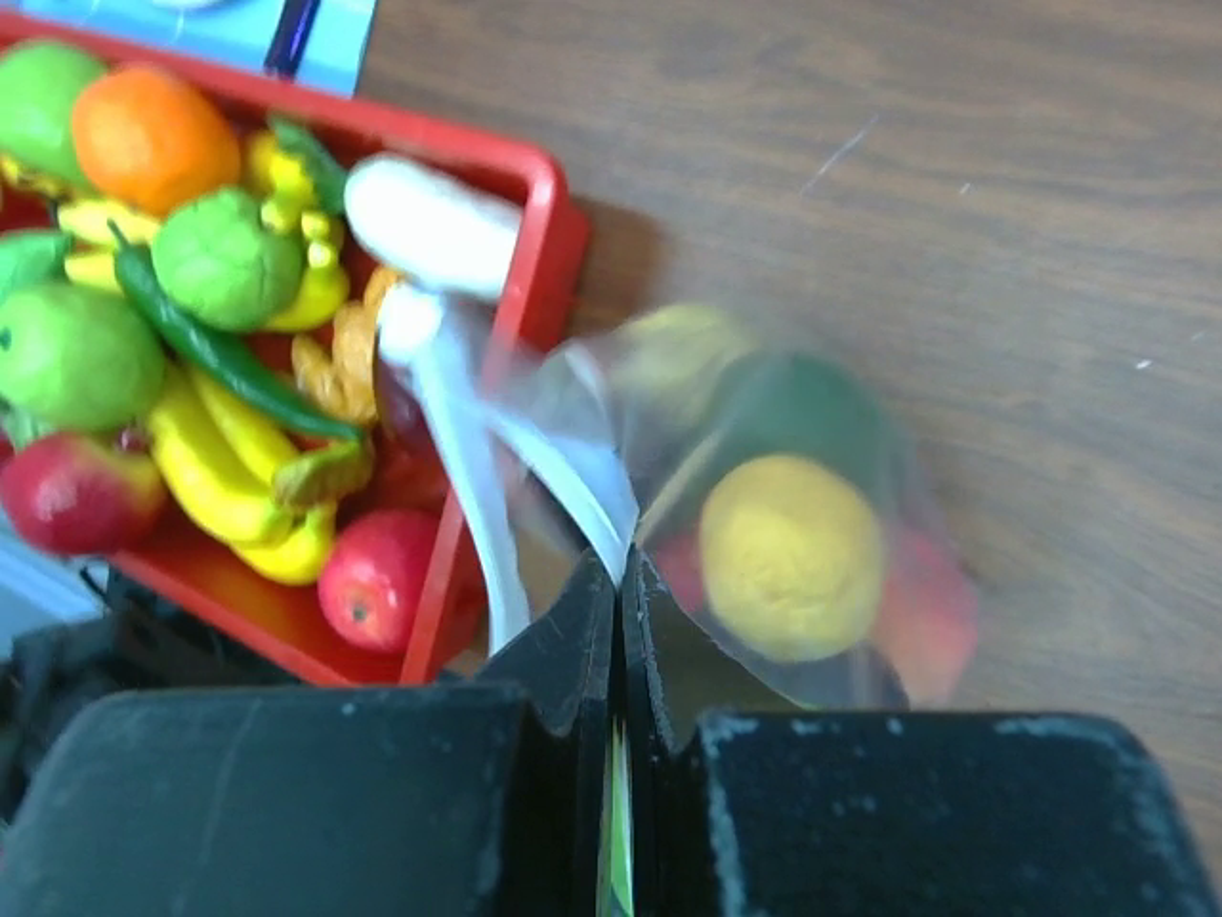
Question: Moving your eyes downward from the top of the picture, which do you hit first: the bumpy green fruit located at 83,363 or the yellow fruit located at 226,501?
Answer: the bumpy green fruit

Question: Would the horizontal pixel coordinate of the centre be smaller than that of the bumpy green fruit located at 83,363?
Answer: no

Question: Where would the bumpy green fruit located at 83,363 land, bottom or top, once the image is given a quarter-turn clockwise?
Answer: top

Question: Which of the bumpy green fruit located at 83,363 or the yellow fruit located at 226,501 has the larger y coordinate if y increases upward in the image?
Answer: the bumpy green fruit

